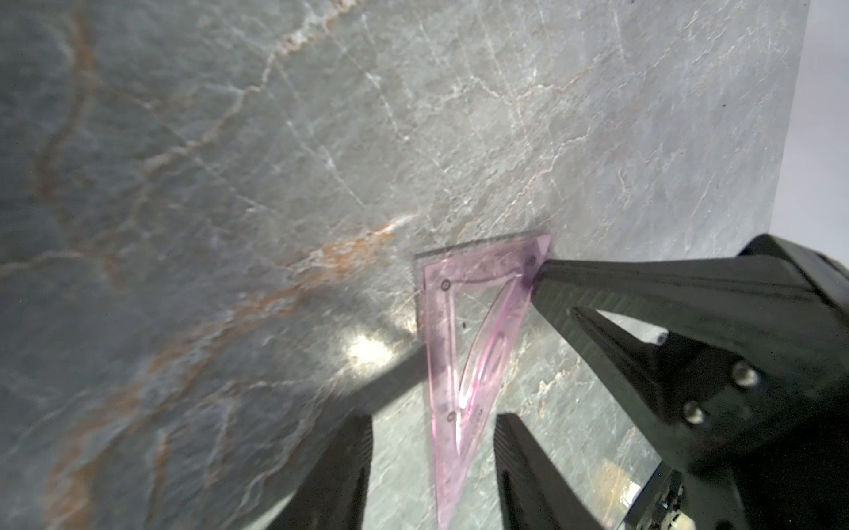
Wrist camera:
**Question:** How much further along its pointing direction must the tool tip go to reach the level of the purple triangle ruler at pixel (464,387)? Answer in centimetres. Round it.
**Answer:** I'd say 2 centimetres.

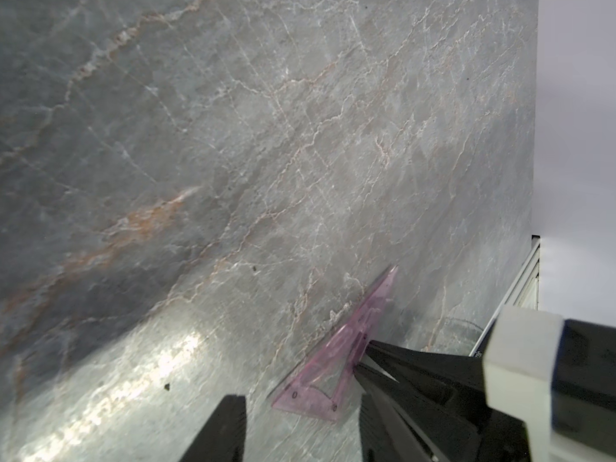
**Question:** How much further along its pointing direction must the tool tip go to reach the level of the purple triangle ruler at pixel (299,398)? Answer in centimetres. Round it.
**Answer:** I'd say 6 centimetres.

